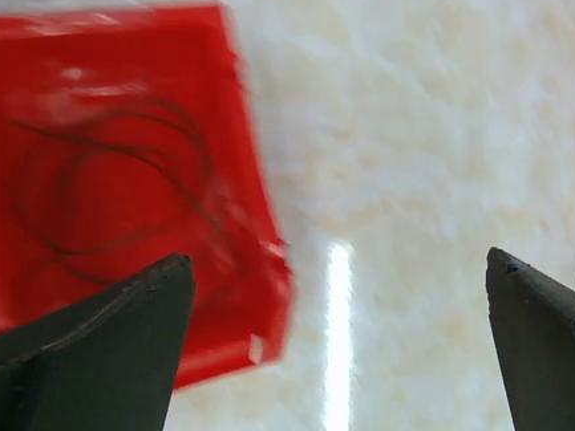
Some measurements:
Query: Compute the depth of pixel [385, 57] in camera coordinates. I need it in centimeters.
Result: 34.5 centimetres
Query: From the camera's viewpoint, is pixel [510, 326] closer in than pixel [458, 121]? (yes/no)
Result: yes
Query: I'd like to know the distance between pixel [71, 5] and pixel [458, 121]. I need it in centimeters.
Result: 25.5 centimetres
Query: Could you check if pixel [274, 85] is closer to the camera than 80 centimetres? (yes/no)
Result: yes
